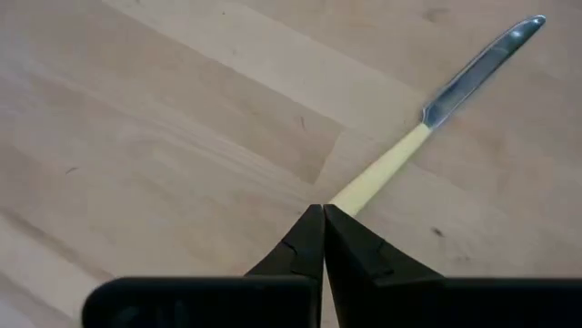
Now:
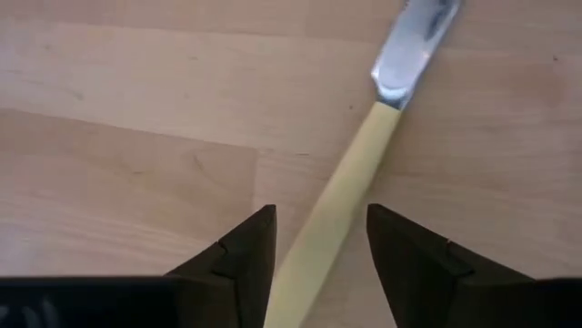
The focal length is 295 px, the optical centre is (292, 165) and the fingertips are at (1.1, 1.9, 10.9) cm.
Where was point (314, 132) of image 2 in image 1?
[380, 128]
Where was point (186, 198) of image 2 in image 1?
[286, 141]
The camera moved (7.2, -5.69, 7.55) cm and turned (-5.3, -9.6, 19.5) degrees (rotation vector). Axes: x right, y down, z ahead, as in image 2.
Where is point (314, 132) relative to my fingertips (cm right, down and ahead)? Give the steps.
Match in image 1: (380, 128)
Lens distortion: small
With the camera's turn undone = (380, 128) rotated by (5.3, 9.6, -19.5) degrees = (414, 58)
Disparity in x = 414 - 314 = 100 px
Pixels from centre = 414 - 292 = 122 px
Depth = (focal length * move right - pixels from centre * move ahead) / disparity = (295 * 7.2 - 122 * 7.55) / 100 = (2124 - 921.1) / 100 = 1202.9 / 100 = 12.0 cm
Right of the camera = (x - centre x) * depth / focal length = (314 - 292) * 12.0 / 295 = 0.9 cm
Down from the camera = (y - centre y) * depth / focal length = (132 - 165) * 12.0 / 295 = -1.3 cm
Offset = (right, down, depth) - fingertips = (0.9, -1.3, 12.0) - (1.1, 1.9, 10.9) = (-0.2, -3.2, 1.1) cm
Would closing now pinch that exact spot? no
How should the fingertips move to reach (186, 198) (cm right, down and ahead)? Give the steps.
Match in image 1: (286, 141)
Lens distortion: small
With the camera's turn undone = (286, 141) rotated by (5.3, 9.6, -19.5) degrees = (322, 108)
Disparity in x = 322 - 186 = 136 px
Pixels from centre = 322 - 292 = 30 px
Depth = (focal length * move right - pixels from centre * move ahead) / disparity = (295 * 7.2 - 30 * 7.55) / 136 = (2124 - 226.5) / 136 = 1897.5 / 136 = 14.0 cm
Right of the camera = (x - centre x) * depth / focal length = (186 - 292) * 14.0 / 295 = -5.0 cm
Down from the camera = (y - centre y) * depth / focal length = (198 - 165) * 14.0 / 295 = 1.6 cm
Offset = (right, down, depth) - fingertips = (-5.0, 1.6, 14.0) - (1.1, 1.9, 10.9) = (-6.1, -0.3, 3.1) cm
Would closing now pinch that exact spot? no
